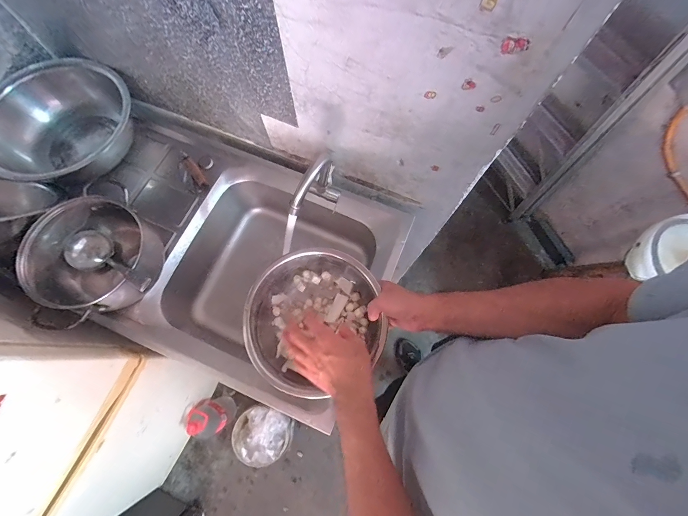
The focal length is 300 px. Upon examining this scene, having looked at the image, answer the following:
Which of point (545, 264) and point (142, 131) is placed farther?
point (545, 264)

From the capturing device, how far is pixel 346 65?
45.3 cm

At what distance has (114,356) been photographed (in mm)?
615

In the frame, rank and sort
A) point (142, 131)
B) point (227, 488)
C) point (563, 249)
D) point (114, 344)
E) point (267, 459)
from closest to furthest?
1. point (114, 344)
2. point (142, 131)
3. point (267, 459)
4. point (227, 488)
5. point (563, 249)

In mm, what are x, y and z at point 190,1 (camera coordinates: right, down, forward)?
(-223, -372, 431)

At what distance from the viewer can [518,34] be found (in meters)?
0.327

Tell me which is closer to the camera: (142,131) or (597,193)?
(142,131)

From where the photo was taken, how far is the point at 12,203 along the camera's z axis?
0.716m

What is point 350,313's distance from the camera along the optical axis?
1.775ft

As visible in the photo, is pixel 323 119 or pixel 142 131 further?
pixel 142 131

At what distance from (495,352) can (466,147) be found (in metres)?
0.337

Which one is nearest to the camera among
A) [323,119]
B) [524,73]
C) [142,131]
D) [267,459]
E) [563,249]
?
[524,73]

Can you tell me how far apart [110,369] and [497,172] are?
1748 millimetres

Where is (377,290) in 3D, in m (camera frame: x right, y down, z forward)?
(0.055, 0.054, 0.491)

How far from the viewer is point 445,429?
11.44 inches

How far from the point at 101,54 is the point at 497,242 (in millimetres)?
1816

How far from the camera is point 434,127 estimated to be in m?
0.493

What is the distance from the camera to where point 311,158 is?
72.3cm

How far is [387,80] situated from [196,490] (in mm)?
1569

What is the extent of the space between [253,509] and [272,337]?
1.116 m

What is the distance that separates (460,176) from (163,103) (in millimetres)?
776

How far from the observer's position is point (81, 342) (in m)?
0.578

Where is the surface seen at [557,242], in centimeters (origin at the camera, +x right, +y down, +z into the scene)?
(110.5, -8.0, 154.5)
